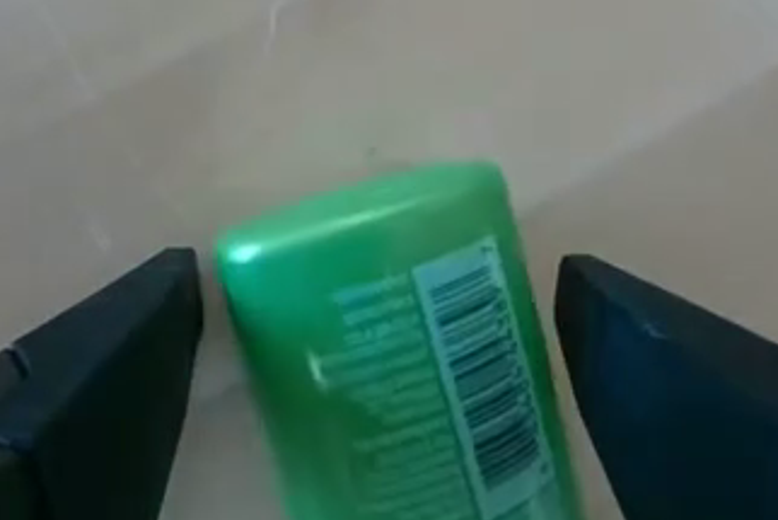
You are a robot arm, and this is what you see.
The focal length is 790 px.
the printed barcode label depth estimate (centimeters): 8.6
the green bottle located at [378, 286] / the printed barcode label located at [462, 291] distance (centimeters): 1.0
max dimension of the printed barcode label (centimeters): 3.0
